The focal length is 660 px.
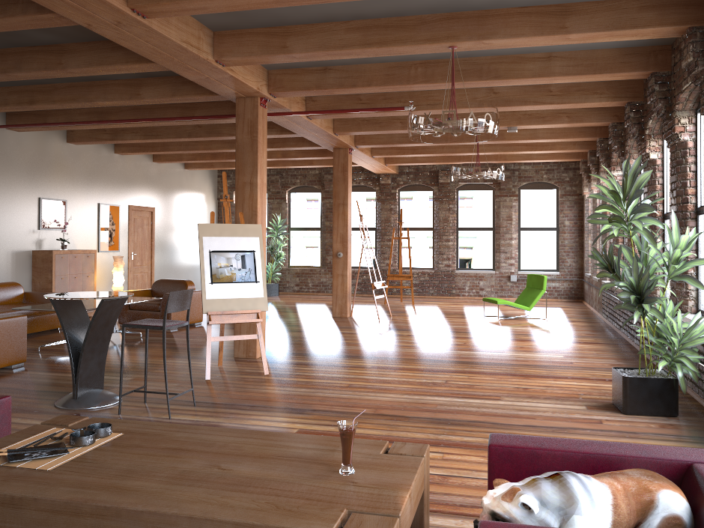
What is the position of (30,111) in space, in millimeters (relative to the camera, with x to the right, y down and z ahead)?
(-5007, -2364, 10150)

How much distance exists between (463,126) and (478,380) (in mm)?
2636

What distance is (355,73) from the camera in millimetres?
7429

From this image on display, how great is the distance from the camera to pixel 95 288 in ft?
39.4

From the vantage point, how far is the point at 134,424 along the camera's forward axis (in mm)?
3019

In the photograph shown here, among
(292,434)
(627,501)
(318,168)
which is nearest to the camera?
(627,501)

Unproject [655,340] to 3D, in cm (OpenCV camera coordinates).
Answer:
(248, 62, 549)

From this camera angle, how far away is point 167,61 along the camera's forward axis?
6.17 meters

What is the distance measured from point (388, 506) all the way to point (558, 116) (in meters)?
8.66

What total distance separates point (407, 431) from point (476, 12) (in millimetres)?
3543

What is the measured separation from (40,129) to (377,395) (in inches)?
294

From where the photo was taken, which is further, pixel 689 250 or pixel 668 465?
pixel 689 250

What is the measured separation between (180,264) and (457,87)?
10.2 meters

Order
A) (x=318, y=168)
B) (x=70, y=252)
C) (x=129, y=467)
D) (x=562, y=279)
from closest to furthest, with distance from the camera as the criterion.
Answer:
(x=129, y=467), (x=70, y=252), (x=562, y=279), (x=318, y=168)

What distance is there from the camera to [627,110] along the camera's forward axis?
816 centimetres

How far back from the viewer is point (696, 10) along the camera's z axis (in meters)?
5.26

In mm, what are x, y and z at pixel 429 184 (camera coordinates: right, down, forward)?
(1925, -1975, 16442)

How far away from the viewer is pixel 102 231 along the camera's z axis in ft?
41.9

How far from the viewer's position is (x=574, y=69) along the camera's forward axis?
6879mm

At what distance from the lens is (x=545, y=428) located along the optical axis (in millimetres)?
5025

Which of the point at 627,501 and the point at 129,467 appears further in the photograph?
the point at 129,467

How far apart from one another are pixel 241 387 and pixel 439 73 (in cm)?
393

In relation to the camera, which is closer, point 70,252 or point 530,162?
point 70,252
